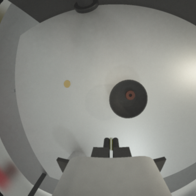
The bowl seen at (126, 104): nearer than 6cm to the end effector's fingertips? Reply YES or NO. NO
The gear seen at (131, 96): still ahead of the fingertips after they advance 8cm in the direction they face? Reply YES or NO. YES
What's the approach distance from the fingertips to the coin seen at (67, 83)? 12.9cm.
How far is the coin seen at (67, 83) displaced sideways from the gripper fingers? Close to 13.1cm left.
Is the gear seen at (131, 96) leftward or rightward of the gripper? Going by the photo, right.
